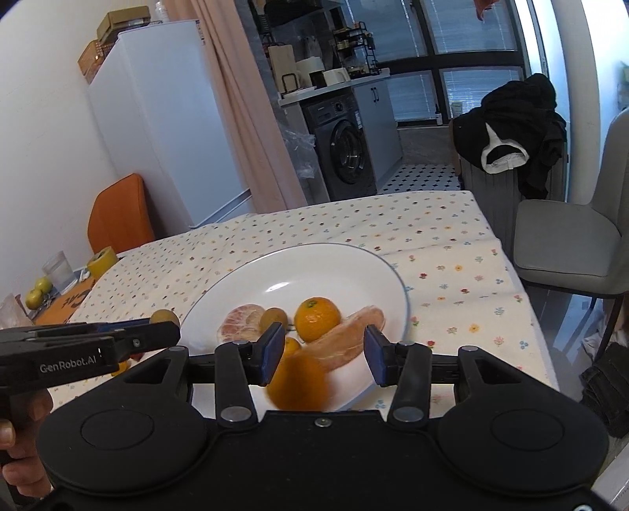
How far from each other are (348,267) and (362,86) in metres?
2.113

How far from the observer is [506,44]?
1.504 meters

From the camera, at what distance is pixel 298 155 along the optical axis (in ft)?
4.783

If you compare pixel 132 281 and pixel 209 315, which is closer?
pixel 209 315

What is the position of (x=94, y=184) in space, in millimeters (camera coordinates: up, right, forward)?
(367, -1119, 1077)

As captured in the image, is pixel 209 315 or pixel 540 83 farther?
pixel 540 83

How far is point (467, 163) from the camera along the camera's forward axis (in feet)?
3.160

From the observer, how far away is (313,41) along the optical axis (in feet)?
6.907

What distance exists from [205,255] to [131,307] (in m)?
0.154

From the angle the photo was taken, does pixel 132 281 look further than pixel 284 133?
No

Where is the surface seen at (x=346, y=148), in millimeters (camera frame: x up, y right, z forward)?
(719, 150, 1802)

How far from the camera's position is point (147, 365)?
0.242 feet

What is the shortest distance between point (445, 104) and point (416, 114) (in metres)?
0.313

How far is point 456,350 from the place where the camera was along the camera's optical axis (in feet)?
0.648

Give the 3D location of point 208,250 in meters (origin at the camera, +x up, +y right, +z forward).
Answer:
(0.017, -0.194, 0.470)

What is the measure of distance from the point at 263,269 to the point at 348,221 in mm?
158

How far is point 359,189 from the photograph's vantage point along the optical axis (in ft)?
6.500

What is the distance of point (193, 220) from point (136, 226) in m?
0.258

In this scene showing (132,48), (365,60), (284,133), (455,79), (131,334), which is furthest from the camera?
(365,60)

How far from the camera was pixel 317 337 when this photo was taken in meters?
0.223

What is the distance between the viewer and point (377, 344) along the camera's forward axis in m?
0.107

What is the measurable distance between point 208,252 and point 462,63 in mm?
2516

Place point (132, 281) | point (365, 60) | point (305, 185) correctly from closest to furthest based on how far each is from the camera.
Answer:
point (132, 281) < point (305, 185) < point (365, 60)
